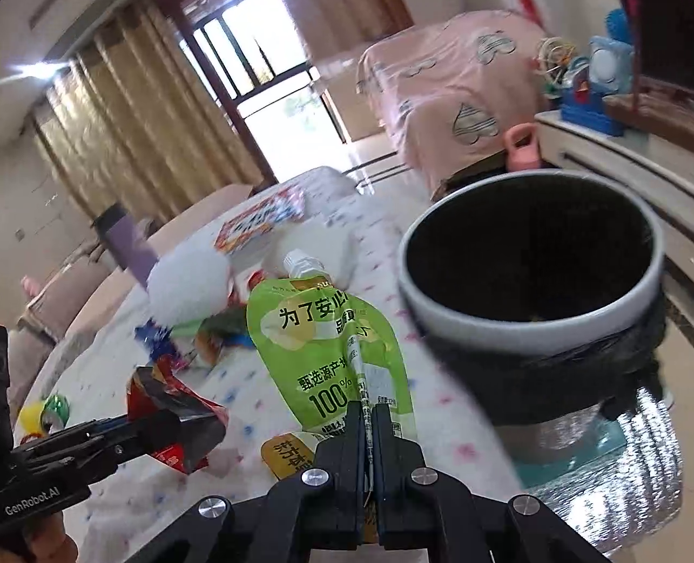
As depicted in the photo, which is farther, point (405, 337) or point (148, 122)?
point (148, 122)

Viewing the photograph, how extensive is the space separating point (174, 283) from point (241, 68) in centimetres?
380.1

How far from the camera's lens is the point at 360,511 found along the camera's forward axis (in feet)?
0.214

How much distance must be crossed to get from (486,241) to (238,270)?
30.5 centimetres

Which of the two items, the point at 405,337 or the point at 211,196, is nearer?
the point at 405,337

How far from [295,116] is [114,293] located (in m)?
2.692

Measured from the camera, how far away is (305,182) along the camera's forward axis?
25.33 inches

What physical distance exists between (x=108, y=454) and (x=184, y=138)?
2.420 m

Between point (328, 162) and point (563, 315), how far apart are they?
3088 millimetres

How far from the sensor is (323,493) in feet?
0.226

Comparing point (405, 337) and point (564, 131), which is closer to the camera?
point (405, 337)

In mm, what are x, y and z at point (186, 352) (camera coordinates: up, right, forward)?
(-62, -149, 277)

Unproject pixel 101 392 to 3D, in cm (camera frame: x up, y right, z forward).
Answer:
(-15.0, -37.0, 37.6)

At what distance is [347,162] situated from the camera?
283.5cm

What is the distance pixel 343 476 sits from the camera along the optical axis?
7.7 centimetres

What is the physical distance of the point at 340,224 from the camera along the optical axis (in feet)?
1.305

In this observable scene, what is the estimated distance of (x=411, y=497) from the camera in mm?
68

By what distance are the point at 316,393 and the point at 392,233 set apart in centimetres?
26.1

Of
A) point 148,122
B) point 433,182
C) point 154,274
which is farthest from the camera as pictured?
point 148,122

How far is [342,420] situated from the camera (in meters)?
0.123

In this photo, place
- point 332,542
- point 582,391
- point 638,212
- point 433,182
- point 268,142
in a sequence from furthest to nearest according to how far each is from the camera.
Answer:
point 268,142 > point 433,182 > point 638,212 > point 582,391 > point 332,542

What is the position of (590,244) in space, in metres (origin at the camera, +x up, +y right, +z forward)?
(0.040, 0.213, 0.236)

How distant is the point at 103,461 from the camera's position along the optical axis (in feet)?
0.359
